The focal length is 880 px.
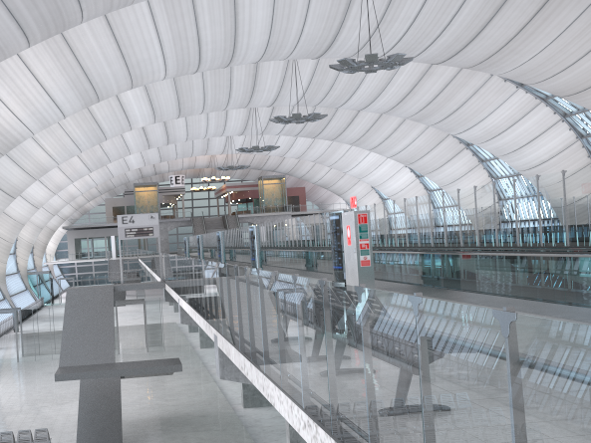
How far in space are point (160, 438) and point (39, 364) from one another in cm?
2275

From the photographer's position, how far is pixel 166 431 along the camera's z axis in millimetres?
29734

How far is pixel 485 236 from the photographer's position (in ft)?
62.4

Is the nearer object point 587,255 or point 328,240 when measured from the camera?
point 587,255

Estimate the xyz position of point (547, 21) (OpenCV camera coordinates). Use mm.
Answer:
(13355, -10659, 48384)

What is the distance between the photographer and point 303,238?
125 ft

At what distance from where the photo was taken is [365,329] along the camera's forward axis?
4972mm

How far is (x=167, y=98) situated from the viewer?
63.9 m

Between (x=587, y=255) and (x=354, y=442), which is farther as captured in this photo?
(x=587, y=255)

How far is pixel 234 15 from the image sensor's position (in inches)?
1770

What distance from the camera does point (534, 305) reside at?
13328mm

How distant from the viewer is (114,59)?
45.1 metres

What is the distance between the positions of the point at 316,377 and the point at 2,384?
129 ft

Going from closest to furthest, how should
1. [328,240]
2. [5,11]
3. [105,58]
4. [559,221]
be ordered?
[559,221] → [5,11] → [328,240] → [105,58]

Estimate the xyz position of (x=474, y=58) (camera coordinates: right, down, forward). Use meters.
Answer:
(10.39, -9.52, 52.58)

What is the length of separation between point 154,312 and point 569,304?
41.9m

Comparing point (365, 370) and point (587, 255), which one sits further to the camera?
point (587, 255)

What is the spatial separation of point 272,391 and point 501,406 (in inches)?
215

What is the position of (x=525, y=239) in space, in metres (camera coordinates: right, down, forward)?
(4.35, 0.34, 17.19)

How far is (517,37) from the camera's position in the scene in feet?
163

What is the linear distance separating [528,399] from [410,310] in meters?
1.21

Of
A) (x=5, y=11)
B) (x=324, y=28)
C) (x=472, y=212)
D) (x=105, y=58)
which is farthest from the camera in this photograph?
(x=324, y=28)

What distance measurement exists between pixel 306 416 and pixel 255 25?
41.1 m
